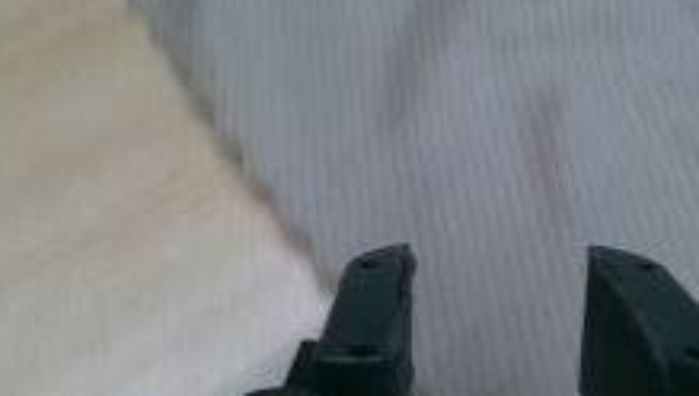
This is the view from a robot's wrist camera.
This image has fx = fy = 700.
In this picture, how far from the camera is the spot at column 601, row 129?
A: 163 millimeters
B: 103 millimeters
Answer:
A
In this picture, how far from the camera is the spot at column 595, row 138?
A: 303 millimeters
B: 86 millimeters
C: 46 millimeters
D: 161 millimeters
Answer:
D
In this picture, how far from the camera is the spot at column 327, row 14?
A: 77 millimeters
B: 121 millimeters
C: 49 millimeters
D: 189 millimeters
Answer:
D
